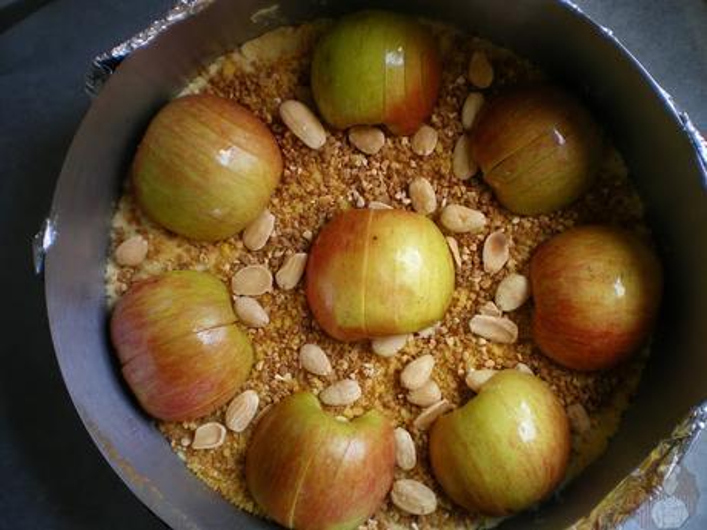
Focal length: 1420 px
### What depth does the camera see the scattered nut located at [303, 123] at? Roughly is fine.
The camera is 0.64 metres from the scattered nut located at [303, 123].

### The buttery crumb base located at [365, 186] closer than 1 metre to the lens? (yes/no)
Yes

